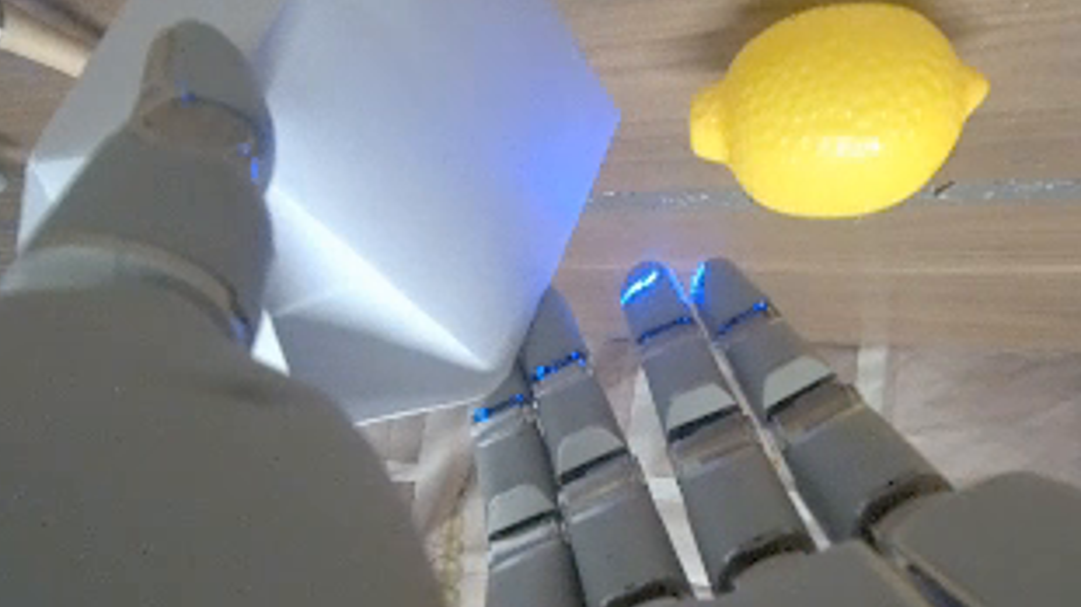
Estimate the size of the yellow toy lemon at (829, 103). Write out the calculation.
Physical span ≈ 6.6 cm
Edge pixels: (757, 35), (922, 190)
Span in the image = √((922 − 757)² + (190 − 35)²) = 226 px
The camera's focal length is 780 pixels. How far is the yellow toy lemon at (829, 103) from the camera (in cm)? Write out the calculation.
Depth = focal length × physical span / span in the image = 780 × 6.6 / 226 = 22.8 cm
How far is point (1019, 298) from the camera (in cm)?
46.9
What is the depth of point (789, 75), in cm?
22.6
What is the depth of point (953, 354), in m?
0.585
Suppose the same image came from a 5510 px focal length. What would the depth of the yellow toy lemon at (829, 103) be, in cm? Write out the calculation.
Depth = focal length × physical span / span in the image = 5510 × 6.6 / 226 = 160.9 cm
